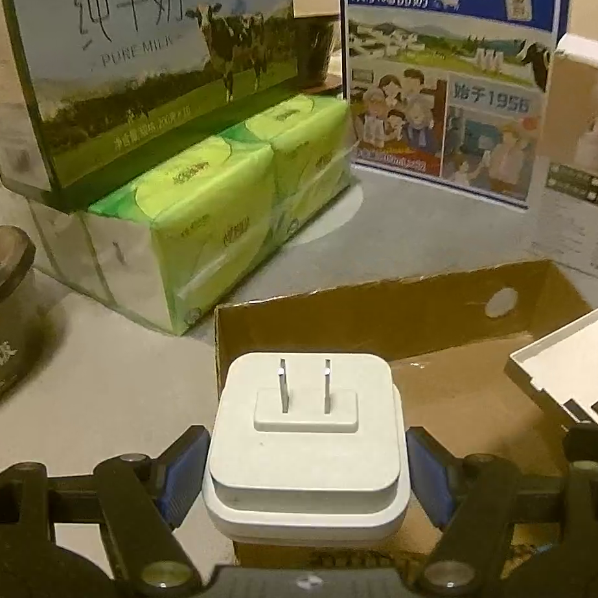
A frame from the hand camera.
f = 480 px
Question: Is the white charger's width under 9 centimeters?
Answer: Yes.

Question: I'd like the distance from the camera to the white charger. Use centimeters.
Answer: Somewhere near 12.4 centimeters.

